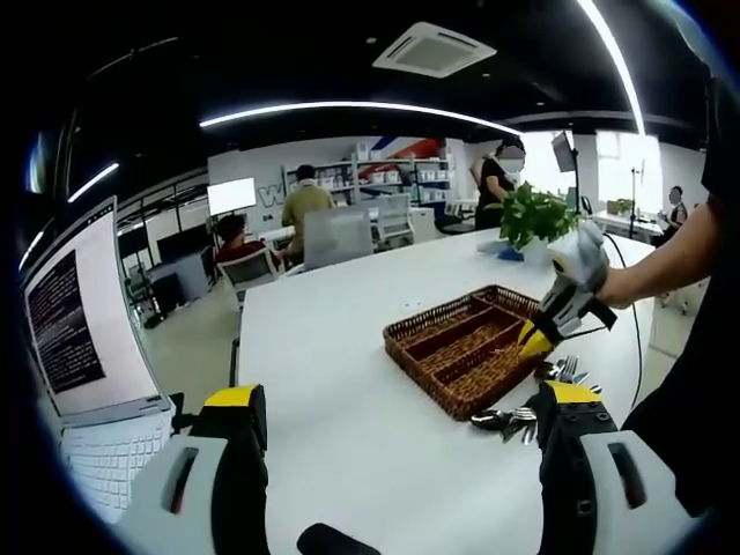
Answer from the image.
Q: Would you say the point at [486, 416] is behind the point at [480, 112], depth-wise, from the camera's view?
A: No
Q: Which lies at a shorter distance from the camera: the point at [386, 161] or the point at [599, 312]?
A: The point at [599, 312]
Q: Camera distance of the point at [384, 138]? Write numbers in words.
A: Five hundred sixty-eight centimetres
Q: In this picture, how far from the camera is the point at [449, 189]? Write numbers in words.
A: Six hundred forty-two centimetres
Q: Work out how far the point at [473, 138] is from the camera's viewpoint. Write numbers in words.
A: Six hundred two centimetres
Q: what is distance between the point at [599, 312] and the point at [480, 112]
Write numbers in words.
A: Six hundred seventeen centimetres
